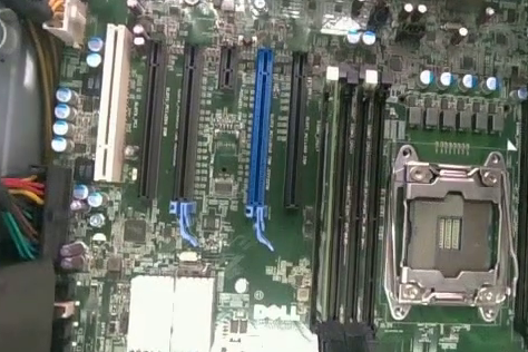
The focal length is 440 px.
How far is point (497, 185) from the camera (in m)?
0.26
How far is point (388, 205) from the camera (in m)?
0.26
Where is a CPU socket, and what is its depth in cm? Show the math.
Position in the image: (449, 252)
Edge pixels: (448, 305), (451, 165)
Span in the image = √((451 − 448)² + (305 − 165)²) = 140 px
Real span ≈ 8.3 cm
Distance from the camera = focal length × real span / span in the image = 440 × 8.3 / 140 = 26.1 cm
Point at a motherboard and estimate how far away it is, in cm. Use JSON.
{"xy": [295, 158], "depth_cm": 25.5}
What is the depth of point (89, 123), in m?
0.25
